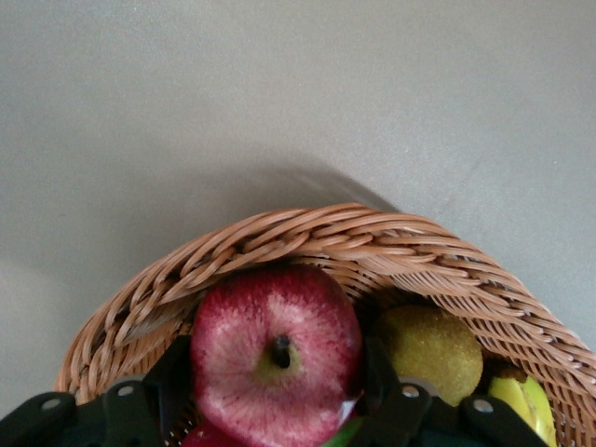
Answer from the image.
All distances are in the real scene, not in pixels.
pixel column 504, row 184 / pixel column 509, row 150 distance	20 mm
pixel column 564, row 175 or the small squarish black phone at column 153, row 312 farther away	not visible
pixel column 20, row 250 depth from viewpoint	194 mm
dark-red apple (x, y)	column 277, row 363
